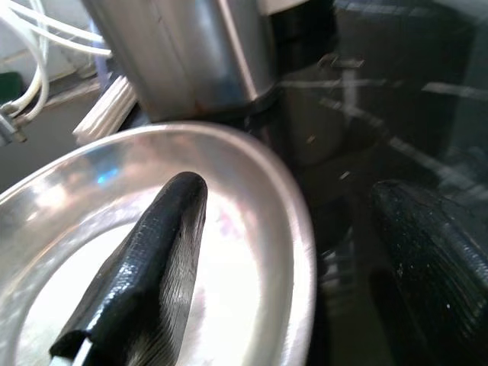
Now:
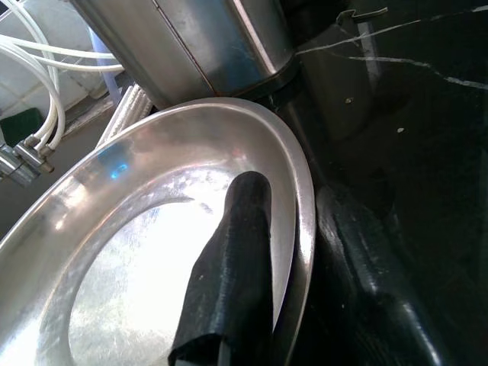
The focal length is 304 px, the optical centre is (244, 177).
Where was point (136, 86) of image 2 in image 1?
[126, 79]
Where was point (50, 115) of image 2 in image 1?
[34, 85]
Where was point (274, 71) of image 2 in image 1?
[254, 96]
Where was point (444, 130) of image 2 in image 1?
[378, 183]
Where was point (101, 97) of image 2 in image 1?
[88, 78]
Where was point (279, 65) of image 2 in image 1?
[260, 92]
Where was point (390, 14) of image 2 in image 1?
[363, 68]
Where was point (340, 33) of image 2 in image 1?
[319, 74]
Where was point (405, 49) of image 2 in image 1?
[367, 104]
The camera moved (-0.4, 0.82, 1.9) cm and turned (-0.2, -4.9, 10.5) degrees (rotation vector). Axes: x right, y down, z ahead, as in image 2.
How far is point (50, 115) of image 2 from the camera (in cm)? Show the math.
Match in image 1: (34, 85)
Lens distortion: small
Without the rotation = (34, 85) rotated by (0.2, 4.9, -10.5) degrees = (58, 124)
Parallax in y = 124 - 115 = 9 px, too small to triangulate
Depth ≈ 30.3 cm
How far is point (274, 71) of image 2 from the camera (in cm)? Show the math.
Match in image 1: (254, 96)
Lens distortion: small
Without the rotation = (254, 96) rotated by (0.2, 4.9, -10.5) degrees = (265, 92)
Parallax in y = 92 - 71 = 21 px
Pixels from centre = 92 - 177 = -85 px
Depth = (focal length * move down - pixels from centre * move ahead) / parallax = (304 * 0.82 - (-85) * 1.9) / 21 = (249.28 - (-161.5)) / 21 = 410.78 / 21 = 19.6 cm
